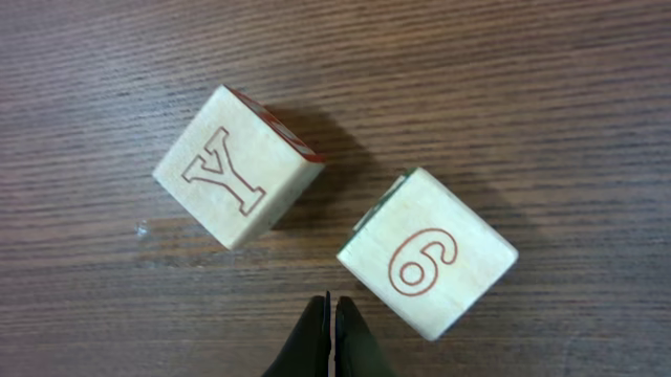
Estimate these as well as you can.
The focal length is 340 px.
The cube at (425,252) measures 3.1 centimetres across.
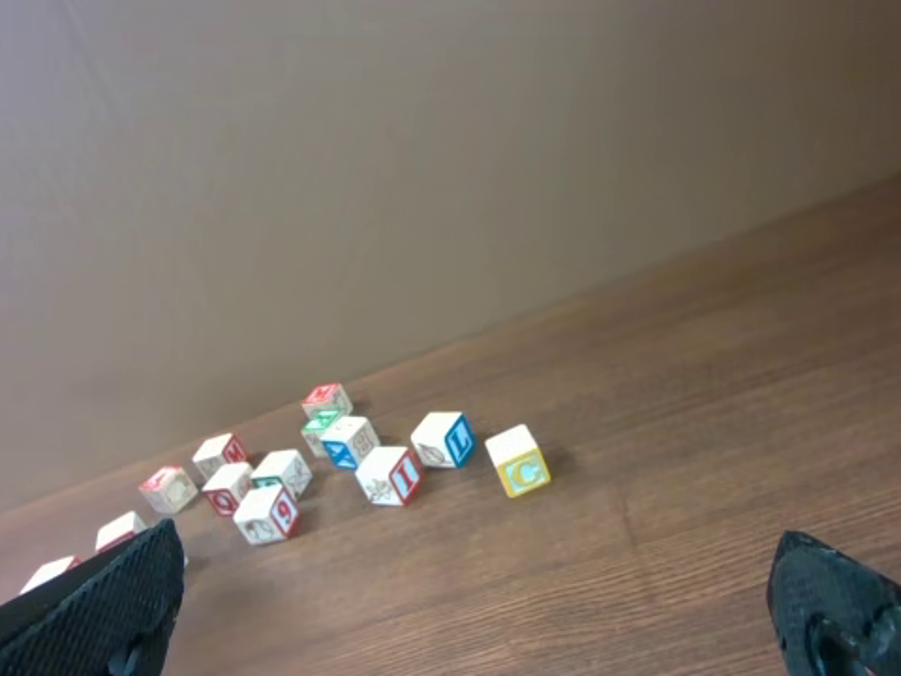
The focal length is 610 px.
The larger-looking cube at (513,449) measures 3.0 centimetres across.
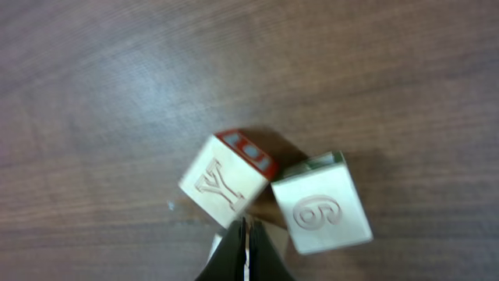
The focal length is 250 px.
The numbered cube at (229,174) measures 3.0 centimetres across.
